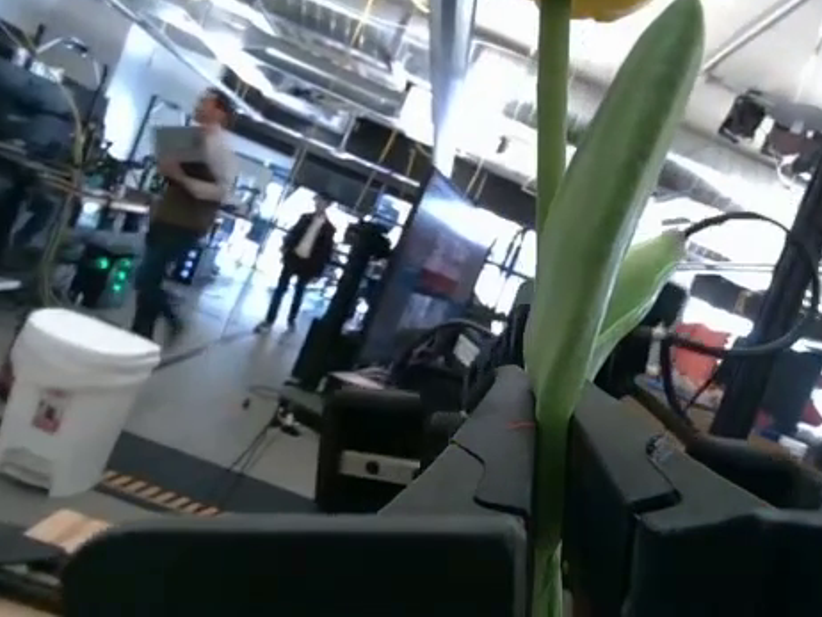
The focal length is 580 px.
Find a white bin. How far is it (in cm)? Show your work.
Location: (82, 361)
Edge pixels: (32, 484), (99, 320)
Size in pixels = √((99 − 32)² + (484 − 320)²) = 177 px
Real size ≈ 66.9 cm
Depth = focal length × real size ÷ size in pixels = 580 × 66.9 ÷ 177 = 219.2 cm
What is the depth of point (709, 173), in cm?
425.7
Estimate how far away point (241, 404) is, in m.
3.757
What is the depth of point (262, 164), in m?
5.249
